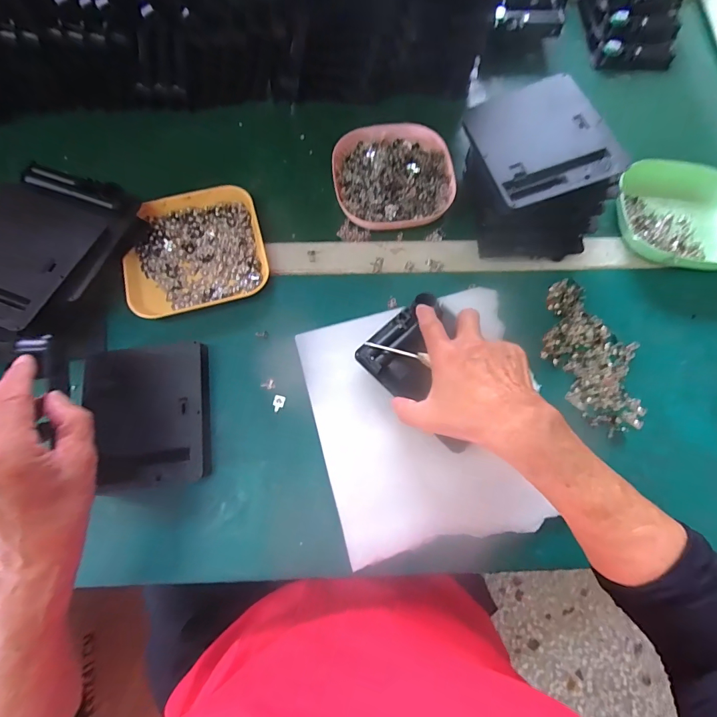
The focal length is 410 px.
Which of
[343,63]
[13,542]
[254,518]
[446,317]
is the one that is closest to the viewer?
[13,542]

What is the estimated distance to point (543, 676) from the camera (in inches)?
37.47

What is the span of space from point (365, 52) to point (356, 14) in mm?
39

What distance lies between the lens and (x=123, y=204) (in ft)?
1.40

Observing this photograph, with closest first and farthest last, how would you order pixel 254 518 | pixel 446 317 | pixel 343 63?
pixel 254 518 → pixel 446 317 → pixel 343 63

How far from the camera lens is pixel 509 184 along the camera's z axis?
1.259 feet

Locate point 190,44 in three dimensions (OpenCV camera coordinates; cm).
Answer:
(-18.2, -33.9, 44.5)

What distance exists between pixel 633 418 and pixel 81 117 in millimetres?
735

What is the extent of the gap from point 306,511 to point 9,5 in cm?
57.9

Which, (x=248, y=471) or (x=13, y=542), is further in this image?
(x=248, y=471)

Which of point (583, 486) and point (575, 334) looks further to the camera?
point (575, 334)

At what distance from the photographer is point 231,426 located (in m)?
0.40

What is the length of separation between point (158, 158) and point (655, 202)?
63.3cm

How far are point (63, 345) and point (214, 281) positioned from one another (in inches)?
6.00

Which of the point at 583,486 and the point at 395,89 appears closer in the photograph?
the point at 583,486

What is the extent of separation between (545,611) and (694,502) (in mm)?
803

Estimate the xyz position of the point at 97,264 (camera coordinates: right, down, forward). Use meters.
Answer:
(-0.253, -0.090, 0.398)

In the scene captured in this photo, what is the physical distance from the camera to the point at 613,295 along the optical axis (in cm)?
45.6

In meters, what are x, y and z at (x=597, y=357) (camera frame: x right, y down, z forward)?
(0.248, -0.001, 0.422)

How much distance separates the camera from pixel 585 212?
1.368 ft

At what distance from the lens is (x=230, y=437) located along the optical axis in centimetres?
39.7

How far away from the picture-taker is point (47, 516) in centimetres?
24.5

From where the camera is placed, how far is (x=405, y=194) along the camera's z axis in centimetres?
47.0
